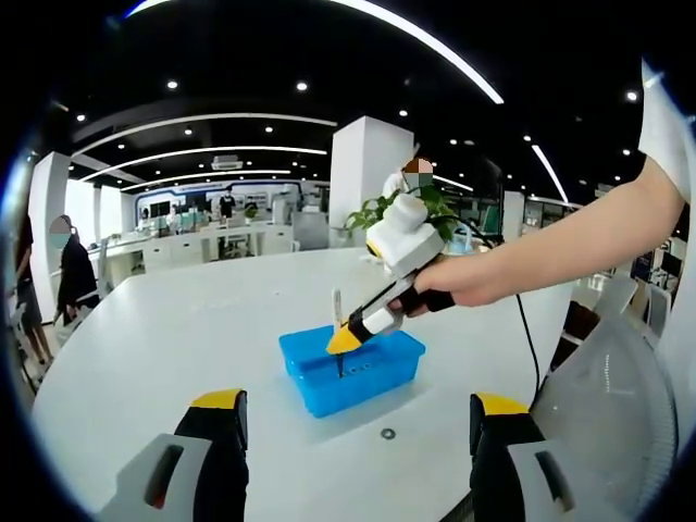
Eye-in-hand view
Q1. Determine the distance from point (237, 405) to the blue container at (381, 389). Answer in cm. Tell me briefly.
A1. Between point (237, 405) and the blue container at (381, 389), the distance is 22 cm.

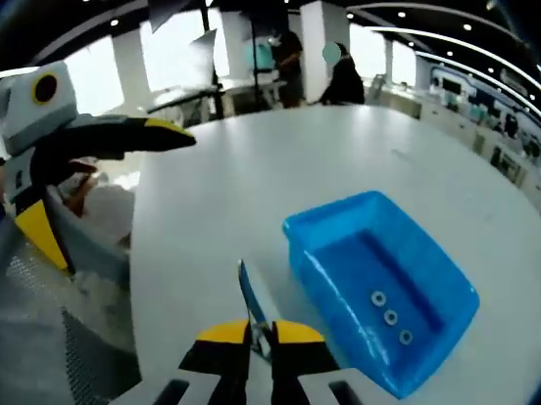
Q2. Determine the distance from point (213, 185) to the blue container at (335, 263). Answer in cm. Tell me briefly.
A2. Between point (213, 185) and the blue container at (335, 263), the distance is 23 cm.

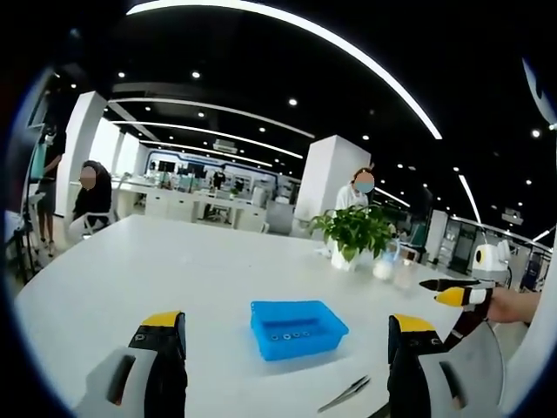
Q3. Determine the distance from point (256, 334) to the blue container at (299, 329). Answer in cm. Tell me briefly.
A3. Between point (256, 334) and the blue container at (299, 329), the distance is 11 cm.

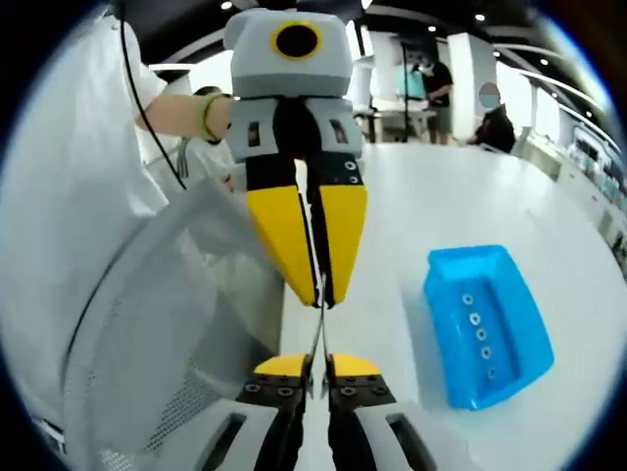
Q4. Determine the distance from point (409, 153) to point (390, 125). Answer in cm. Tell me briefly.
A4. Between point (409, 153) and point (390, 125), the distance is 211 cm.

